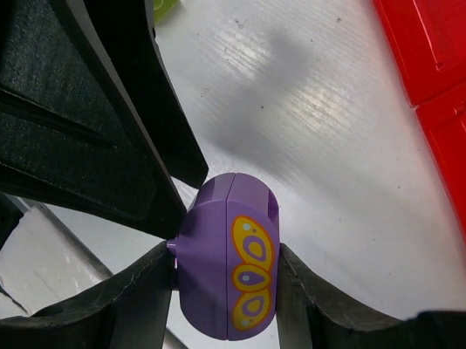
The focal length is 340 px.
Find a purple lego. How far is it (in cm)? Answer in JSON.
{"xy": [231, 267], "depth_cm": 12.6}
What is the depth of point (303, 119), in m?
0.258
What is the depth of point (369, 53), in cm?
24.2
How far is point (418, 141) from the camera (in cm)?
23.6
